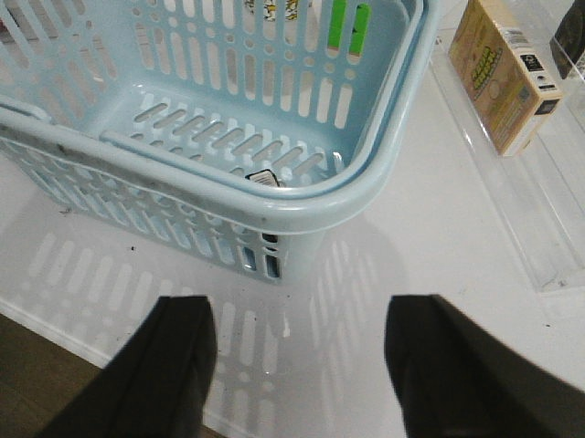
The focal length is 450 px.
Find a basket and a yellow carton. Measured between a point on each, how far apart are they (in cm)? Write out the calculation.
Basket: pixel (147, 111), depth ≈ 47.2 cm
Yellow carton: pixel (513, 91), depth ≈ 42.1 cm
Gap across the image ≈ 35.6 cm
Depth gap = 47.2 - 42.1 = 5.1 cm
Straight-line distance = √(gap across the image² + depth gap²) = √(35.6² + 5.1²) = 36.0 cm
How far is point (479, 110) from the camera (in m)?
0.480
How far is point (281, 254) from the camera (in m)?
0.304
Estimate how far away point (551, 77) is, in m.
0.401
